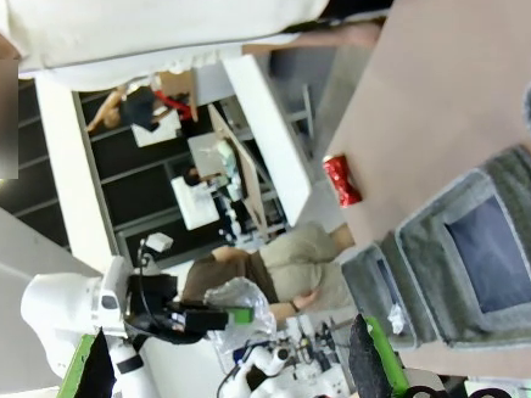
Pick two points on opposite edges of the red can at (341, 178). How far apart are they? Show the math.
Actual span ≈ 11.7 cm
Endpoints: (332, 156), (351, 203)
Apparent span = sqrt((351 - 332)^2 + (203 - 156)^2) = 51 px
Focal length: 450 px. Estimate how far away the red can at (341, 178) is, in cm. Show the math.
Depth = focal length * actual span / apparent span = 450 * 11.7 / 51 = 103.2 cm
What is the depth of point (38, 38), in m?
0.56
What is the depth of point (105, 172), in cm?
550.9
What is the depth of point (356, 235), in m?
1.12
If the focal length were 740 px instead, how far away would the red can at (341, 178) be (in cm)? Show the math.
Depth = focal length * actual span / apparent span = 740 * 11.7 / 51 = 169.8 cm
